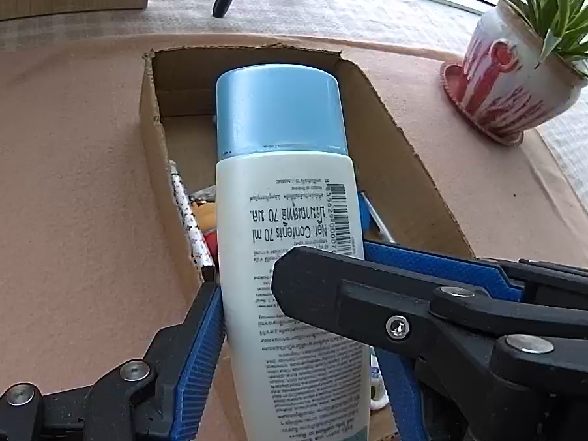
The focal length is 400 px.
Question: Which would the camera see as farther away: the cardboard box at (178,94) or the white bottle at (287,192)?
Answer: cardboard box

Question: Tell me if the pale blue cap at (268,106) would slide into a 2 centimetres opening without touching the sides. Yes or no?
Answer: no

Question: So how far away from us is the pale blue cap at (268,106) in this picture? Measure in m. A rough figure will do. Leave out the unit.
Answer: 0.12

